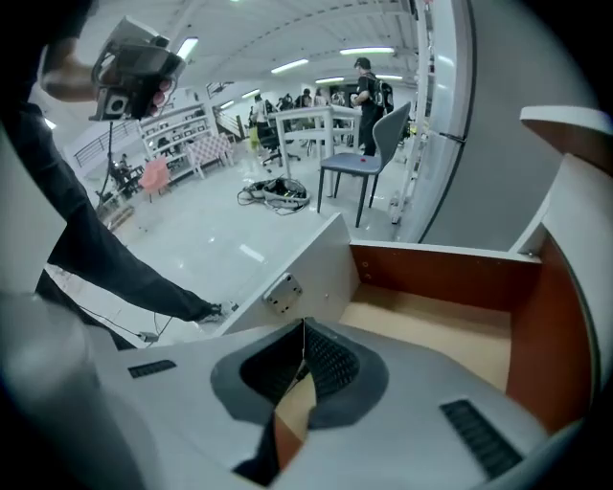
Operator: What depth would a depth sensor at the camera report for the metal plate located at (x=280, y=292)?
Robot: Roughly 151 mm.
Operator: Report the depth value at the spot at (x=223, y=237).
Robot: Roughly 1065 mm.
Operator: Find out if the spot at (x=435, y=294) is farther than 100 mm from the camera
Reply YES or NO.
Robot: YES.
Operator: Which sits further from the lens, the spot at (x=282, y=139) or the spot at (x=253, y=256)?
Robot: The spot at (x=282, y=139).
Operator: From the camera's point of view, which is nearer: the spot at (x=295, y=210) or the spot at (x=294, y=275)?
Robot: The spot at (x=294, y=275).
Operator: The spot at (x=314, y=289) — depth?
Robot: Roughly 196 mm.
Operator: Compute the norm of the vector from the metal plate located at (x=280, y=292) to the spot at (x=314, y=289).
Robot: Roughly 61 mm.
Operator: Estimate, in the real 3D scene, the distance from the spot at (x=294, y=275) to the spot at (x=253, y=256).
Robot: Roughly 814 mm.
